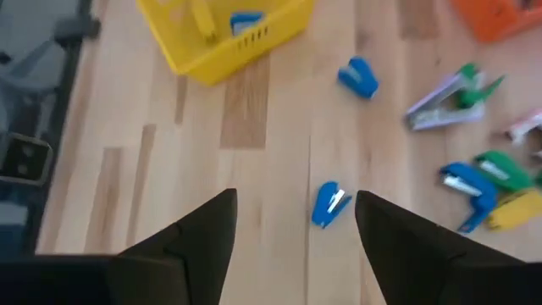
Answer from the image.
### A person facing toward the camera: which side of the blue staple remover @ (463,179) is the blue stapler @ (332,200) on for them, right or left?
right

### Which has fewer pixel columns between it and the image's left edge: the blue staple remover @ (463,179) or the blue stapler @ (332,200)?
the blue stapler

